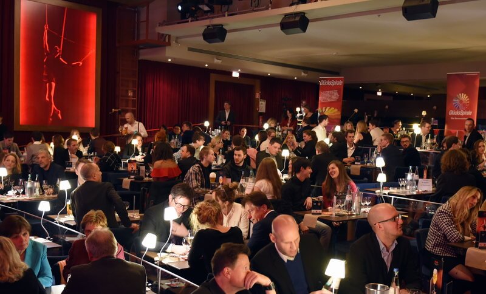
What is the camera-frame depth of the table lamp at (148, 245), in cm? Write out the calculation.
Opposite edges: (154, 234), (140, 263)
Actual size across the line of sight: about 23.3 cm
Size in the image = sqrt((154 - 140)^2 + (263 - 234)^2) = 32 px
Focal length: about 570 px
Distance from the camera = focal length * actual size / size in the image = 570 * 23.3 / 32 = 415.0 cm
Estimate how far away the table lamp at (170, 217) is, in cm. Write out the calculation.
Opposite edges: (167, 207), (162, 252)
Actual size across the line of sight: about 35.9 cm
Size in the image = sqrt((167 - 162)^2 + (252 - 207)^2) = 45 px
Distance from the camera = focal length * actual size / size in the image = 570 * 35.9 / 45 = 454.7 cm
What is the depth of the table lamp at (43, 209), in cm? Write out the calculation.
Opposite edges: (46, 201), (46, 238)
Actual size across the line of sight: about 35.6 cm
Size in the image = 238 - 201 = 37 px
Distance from the camera = focal length * actual size / size in the image = 570 * 35.6 / 37 = 548.4 cm
